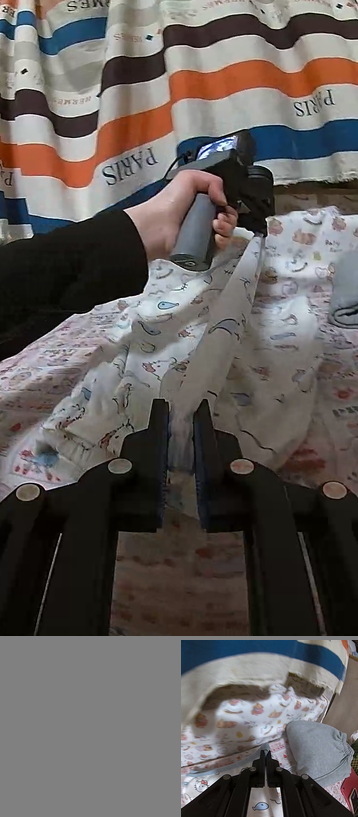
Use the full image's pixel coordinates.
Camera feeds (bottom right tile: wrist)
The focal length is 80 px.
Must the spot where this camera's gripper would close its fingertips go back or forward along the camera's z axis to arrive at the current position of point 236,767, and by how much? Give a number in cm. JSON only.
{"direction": "forward", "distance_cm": 5.0}

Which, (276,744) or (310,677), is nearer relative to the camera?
(310,677)

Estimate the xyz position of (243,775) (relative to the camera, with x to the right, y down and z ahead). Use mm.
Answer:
(-24, 44, 66)

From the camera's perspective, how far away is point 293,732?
0.258 m

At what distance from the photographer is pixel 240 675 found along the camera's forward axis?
3.04 inches

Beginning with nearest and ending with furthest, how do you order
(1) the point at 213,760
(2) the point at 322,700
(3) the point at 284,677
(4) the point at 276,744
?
(3) the point at 284,677 → (1) the point at 213,760 → (4) the point at 276,744 → (2) the point at 322,700

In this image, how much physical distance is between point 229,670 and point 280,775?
122 mm

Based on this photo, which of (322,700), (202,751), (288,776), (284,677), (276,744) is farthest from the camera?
(322,700)

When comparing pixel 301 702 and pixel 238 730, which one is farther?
pixel 301 702

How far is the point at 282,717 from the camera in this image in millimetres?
256

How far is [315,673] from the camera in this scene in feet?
0.509

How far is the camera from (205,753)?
0.192 m

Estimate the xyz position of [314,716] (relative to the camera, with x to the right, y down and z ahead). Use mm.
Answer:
(206, -56, 346)

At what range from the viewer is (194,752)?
0.543ft

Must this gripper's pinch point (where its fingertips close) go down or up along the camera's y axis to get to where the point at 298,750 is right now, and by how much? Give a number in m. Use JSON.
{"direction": "down", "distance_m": 0.021}

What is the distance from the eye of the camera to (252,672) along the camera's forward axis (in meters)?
0.078

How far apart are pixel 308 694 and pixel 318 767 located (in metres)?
0.269

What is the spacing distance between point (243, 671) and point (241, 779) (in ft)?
0.361

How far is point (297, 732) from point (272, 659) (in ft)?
0.699

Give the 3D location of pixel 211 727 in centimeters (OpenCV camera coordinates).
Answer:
(-12.4, -0.2, 14.8)

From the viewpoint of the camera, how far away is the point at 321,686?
0.170m

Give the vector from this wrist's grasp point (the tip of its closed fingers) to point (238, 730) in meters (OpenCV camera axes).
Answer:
(-0.066, -0.035, 0.066)

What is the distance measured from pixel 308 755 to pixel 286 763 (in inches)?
3.09

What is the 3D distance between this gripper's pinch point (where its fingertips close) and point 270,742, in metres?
0.156

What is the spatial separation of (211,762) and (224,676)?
236mm

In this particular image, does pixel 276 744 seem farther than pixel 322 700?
No

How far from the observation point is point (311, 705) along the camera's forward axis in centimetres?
28.5
